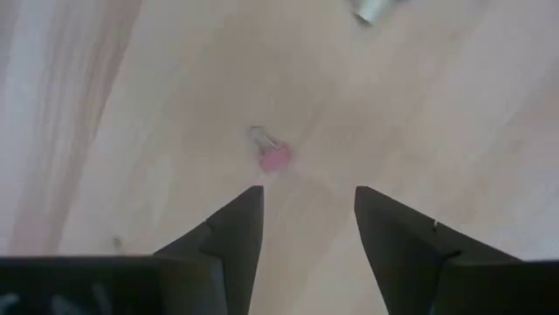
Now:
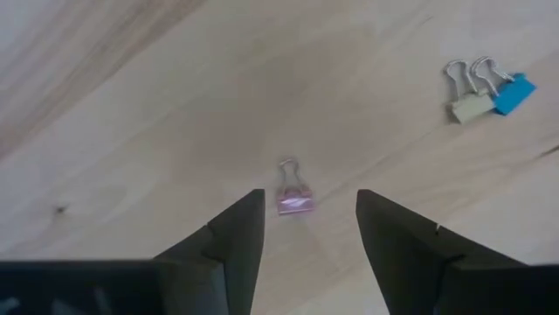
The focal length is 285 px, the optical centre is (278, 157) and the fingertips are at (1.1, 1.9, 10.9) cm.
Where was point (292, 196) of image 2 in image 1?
[270, 152]
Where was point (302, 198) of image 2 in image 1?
[278, 149]
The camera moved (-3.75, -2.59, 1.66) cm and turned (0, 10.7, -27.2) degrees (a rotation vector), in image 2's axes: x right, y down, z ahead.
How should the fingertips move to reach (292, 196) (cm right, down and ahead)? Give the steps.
Same point in image 1: (270, 152)
Lens distortion: small
Without the rotation = (270, 152) rotated by (0, -10.7, 27.2) degrees = (221, 136)
Shift in x = 221 - 292 = -71 px
Pixels from centre = 221 - 278 = -57 px
Depth = (focal length × move right - pixels from centre × move ahead) / shift = (285 × (-3.75) - (-57) × 1.66) / (-71) = (-1068.75 - (-94.62)) / (-71) = -974.13 / (-71) = 13.7 cm
Right of the camera = (x - centre x) × depth / focal length = (292 - 278) × 13.7 / 285 = 0.7 cm
Down from the camera = (y - centre y) × depth / focal length = (196 - 157) × 13.7 / 285 = 1.9 cm
Offset = (right, down, depth) - fingertips = (0.7, 1.9, 13.7) - (1.1, 1.9, 10.9) = (-0.4, 0.0, 2.8) cm
Would the fingertips close on that exact spot? no
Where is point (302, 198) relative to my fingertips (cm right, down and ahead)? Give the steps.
Same point in image 1: (278, 149)
Lens distortion: small
Without the rotation = (278, 149) rotated by (0, -10.7, 27.2) degrees = (230, 137)
Shift in x = 230 - 302 = -72 px
Pixels from centre = 230 - 278 = -48 px
Depth = (focal length × move right - pixels from centre × move ahead) / shift = (285 × (-3.75) - (-48) × 1.66) / (-72) = (-1068.75 - (-79.68)) / (-72) = -989.07 / (-72) = 13.7 cm
Right of the camera = (x - centre x) × depth / focal length = (302 - 278) × 13.7 / 285 = 1.2 cm
Down from the camera = (y - centre y) × depth / focal length = (198 - 157) × 13.7 / 285 = 2.0 cm
Offset = (right, down, depth) - fingertips = (1.2, 2.0, 13.7) - (1.1, 1.9, 10.9) = (0.1, 0.1, 2.8) cm
Would the fingertips close on that exact spot? no
